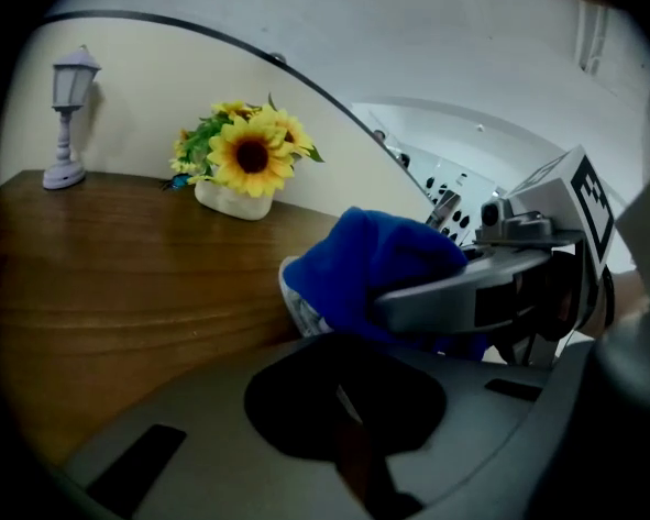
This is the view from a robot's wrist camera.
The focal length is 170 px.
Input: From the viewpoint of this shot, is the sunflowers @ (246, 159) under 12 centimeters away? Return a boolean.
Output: False
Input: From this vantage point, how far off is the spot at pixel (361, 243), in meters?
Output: 0.082 meters
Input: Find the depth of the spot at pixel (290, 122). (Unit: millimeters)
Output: 198 millimeters
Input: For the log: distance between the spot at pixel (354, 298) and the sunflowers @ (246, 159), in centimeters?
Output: 19.5 centimeters
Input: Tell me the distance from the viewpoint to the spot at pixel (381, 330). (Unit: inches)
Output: 3.3 inches
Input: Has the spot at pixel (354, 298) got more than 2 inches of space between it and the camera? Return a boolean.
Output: True
